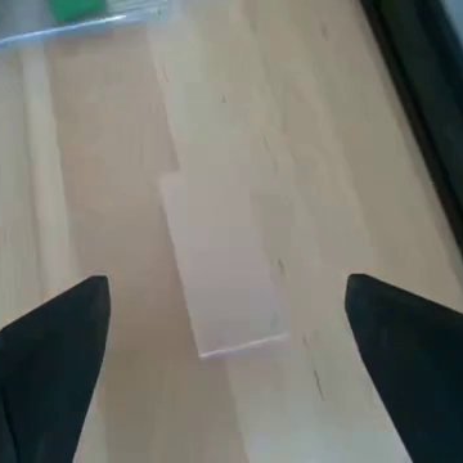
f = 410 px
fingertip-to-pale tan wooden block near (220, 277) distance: 4.1 cm
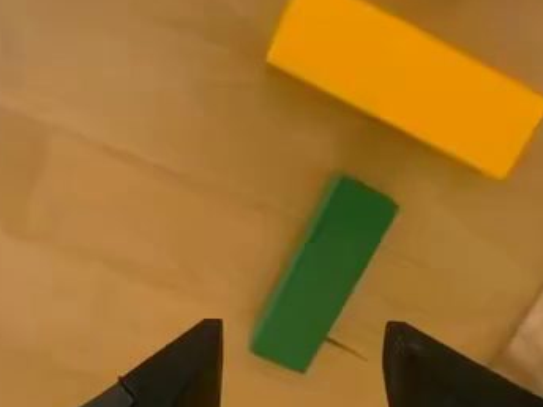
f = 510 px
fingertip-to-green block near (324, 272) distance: 9.6 cm
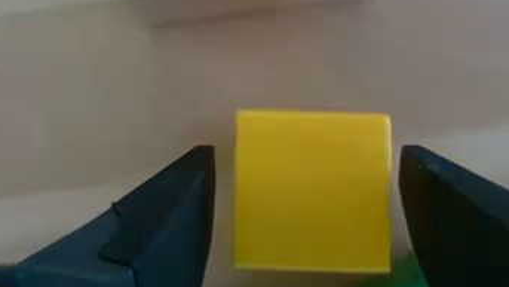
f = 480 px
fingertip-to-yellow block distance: 1.6 cm
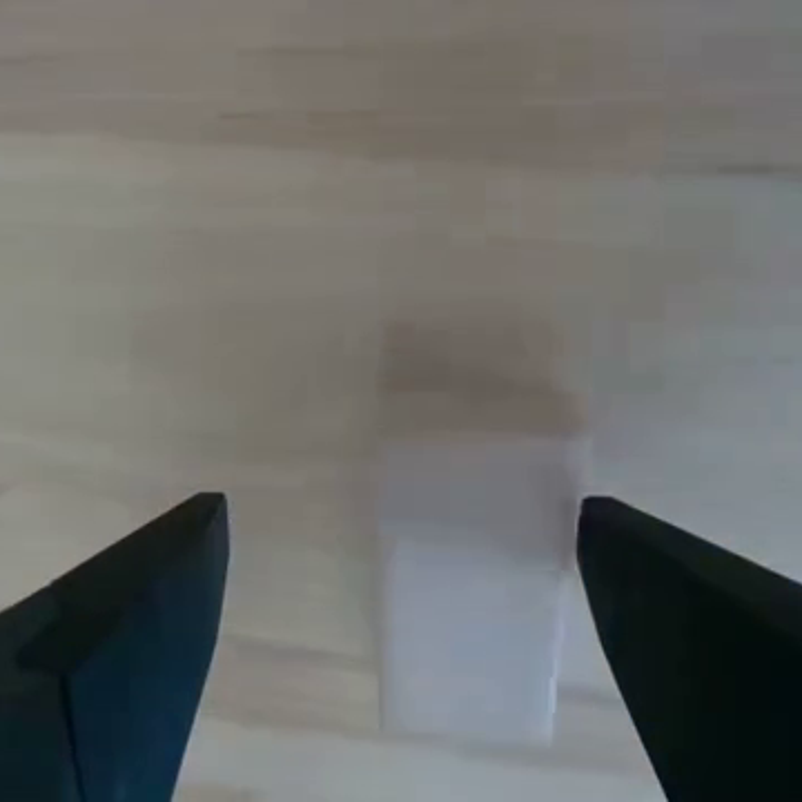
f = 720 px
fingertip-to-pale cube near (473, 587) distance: 2.4 cm
